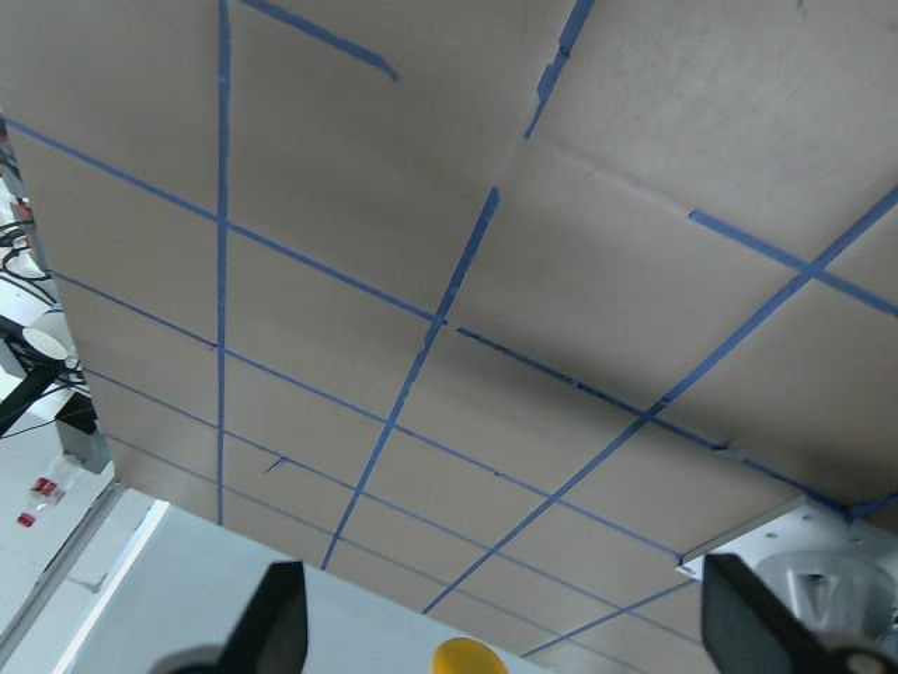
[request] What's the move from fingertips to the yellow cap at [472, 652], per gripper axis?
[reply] 0.4cm to the left, then 8.7cm down, then 11.1cm forward
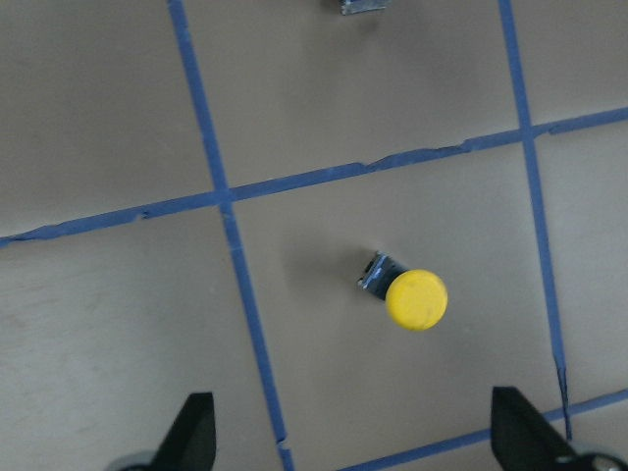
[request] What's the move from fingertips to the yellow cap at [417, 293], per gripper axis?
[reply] 5.0cm to the right, then 1.2cm up, then 12.0cm forward
